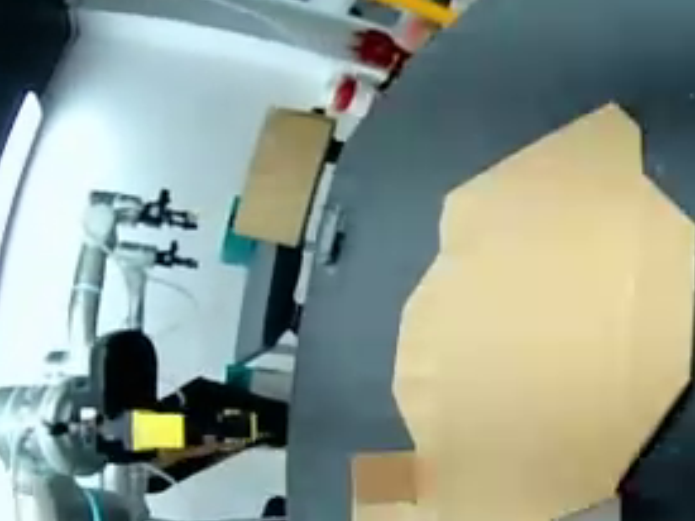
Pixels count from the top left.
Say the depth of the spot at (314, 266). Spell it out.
Eighty-five centimetres.
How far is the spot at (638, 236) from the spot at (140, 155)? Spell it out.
Three hundred forty-seven centimetres.
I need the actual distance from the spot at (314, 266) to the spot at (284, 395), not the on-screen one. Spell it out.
Two hundred thirteen centimetres.
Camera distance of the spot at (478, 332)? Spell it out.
Thirty centimetres.
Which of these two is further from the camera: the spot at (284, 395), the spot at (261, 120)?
The spot at (261, 120).
